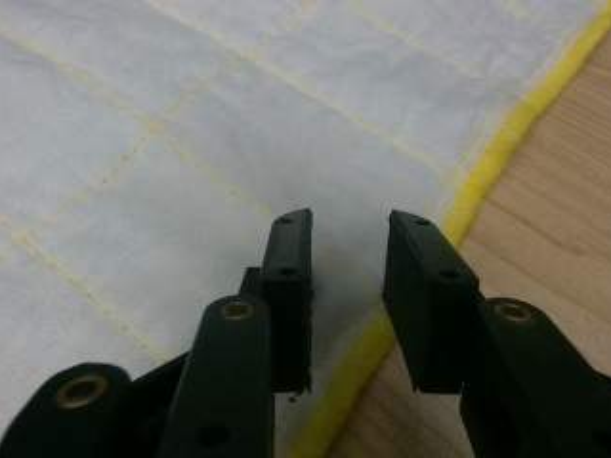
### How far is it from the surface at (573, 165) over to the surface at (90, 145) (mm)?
Roughly 159 millimeters.

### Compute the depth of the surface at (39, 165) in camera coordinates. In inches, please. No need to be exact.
Estimated at 5 inches.

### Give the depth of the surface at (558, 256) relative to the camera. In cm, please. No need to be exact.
I'd say 12 centimeters.

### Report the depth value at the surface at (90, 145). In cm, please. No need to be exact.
13 centimeters, roughly.

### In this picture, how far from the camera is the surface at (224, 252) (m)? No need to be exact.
The surface at (224, 252) sits about 0.12 meters away.

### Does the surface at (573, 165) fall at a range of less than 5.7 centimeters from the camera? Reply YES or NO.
NO

